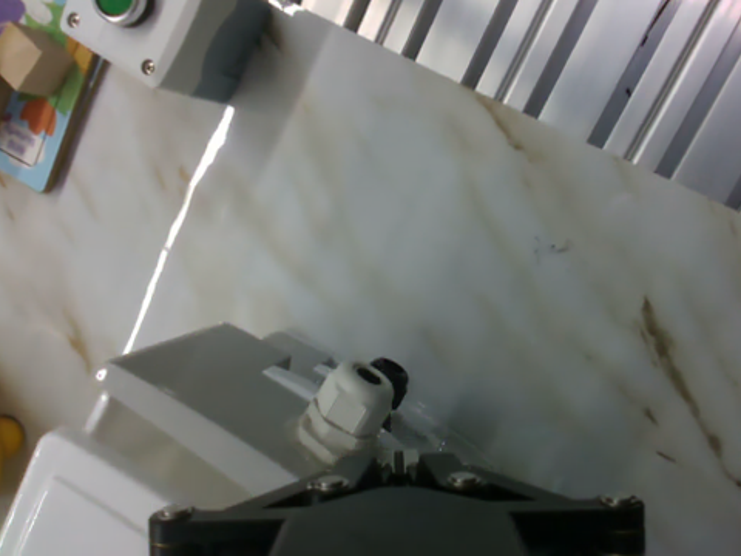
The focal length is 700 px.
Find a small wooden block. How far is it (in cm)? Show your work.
Location: (31, 61)
Endpoints: (11, 84), (49, 35)
Size in the image = sqrt((49 - 11)**2 + (84 - 35)**2) = 62 px
Physical size ~ 3.8 cm
Distance = focal length * physical size / size in the image = 700 * 3.8 / 62 = 42.9 cm
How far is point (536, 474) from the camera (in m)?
0.413
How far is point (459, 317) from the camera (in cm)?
41.5
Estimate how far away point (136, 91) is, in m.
0.451
